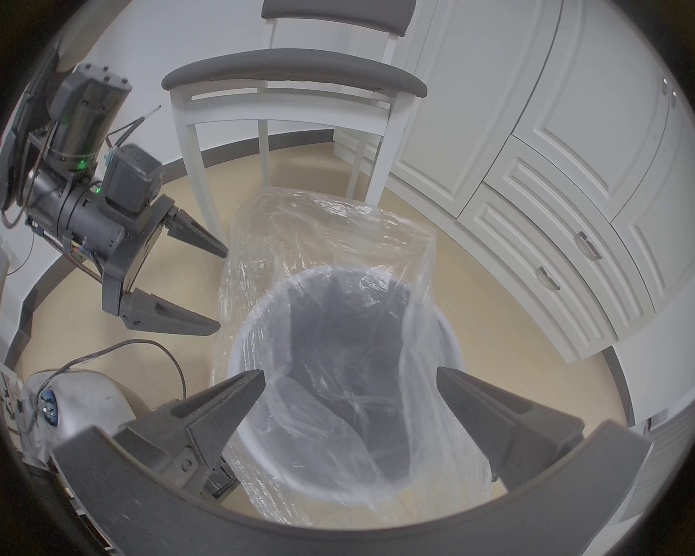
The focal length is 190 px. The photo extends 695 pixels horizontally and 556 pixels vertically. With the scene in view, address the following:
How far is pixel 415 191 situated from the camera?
73.9cm

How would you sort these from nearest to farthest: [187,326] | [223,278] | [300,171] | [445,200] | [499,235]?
[187,326] < [223,278] < [499,235] < [445,200] < [300,171]

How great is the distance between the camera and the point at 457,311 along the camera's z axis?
0.505m

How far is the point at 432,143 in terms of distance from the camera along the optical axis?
56.3 cm

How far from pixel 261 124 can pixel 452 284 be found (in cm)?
80.3

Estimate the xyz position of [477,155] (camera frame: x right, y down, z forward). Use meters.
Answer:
(0.426, -0.401, 0.470)

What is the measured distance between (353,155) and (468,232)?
68.3 cm

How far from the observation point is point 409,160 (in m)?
0.671

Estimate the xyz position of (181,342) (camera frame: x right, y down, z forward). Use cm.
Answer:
(-37.0, 14.3, 32.0)

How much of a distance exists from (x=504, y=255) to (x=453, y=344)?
60.9cm

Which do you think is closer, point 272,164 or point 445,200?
point 445,200

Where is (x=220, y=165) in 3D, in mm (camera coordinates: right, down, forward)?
(-664, -589, 771)

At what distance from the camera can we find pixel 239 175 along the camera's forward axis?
725mm

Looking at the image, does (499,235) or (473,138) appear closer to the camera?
(473,138)

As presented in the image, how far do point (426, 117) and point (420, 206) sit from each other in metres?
0.362

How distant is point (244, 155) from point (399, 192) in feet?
2.819

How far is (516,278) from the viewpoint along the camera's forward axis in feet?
1.823

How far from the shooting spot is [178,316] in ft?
0.345

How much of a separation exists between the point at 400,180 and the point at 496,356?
767 mm

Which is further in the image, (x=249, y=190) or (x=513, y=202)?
(x=249, y=190)

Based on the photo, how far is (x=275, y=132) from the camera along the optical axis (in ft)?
2.795

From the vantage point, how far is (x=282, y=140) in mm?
917

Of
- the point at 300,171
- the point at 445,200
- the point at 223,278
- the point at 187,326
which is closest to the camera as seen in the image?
the point at 187,326
